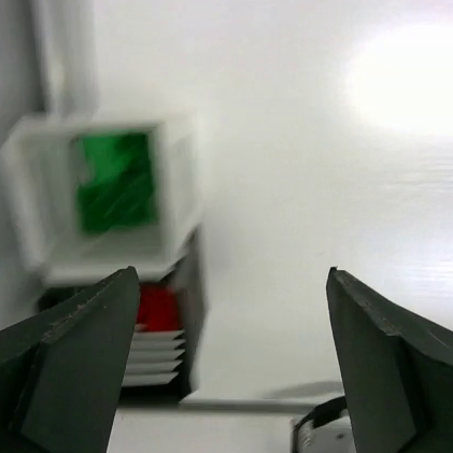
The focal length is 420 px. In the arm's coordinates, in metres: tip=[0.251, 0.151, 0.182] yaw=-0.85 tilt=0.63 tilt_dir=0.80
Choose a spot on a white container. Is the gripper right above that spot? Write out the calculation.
White container: at (39, 168)
Going straight down, the gripper lands at: (253, 195)
Offset right in the image ≈ -0.117 m
Offset up in the image ≈ 0.031 m
Image right, in the arm's axes = (cos(yaw), sin(yaw)) = (cos(-0.85), sin(-0.85)) = (0.660, -0.751)
Image up, in the arm's axes = (-sin(yaw), cos(yaw)) = (0.751, 0.660)
Move = offset right * image right + offset up * image up = -0.117 * (0.660, -0.751) + 0.031 * (0.751, 0.660) = (-0.054, 0.108) m
Target = tip + move = (0.251, 0.151) + (-0.054, 0.108) = (0.197, 0.259) m
Distance to move = sqrt((-0.054)^2 + 0.108^2) = 0.121 m
Lined up (within 0.02 m)? 0.121 >= 0.02, so no
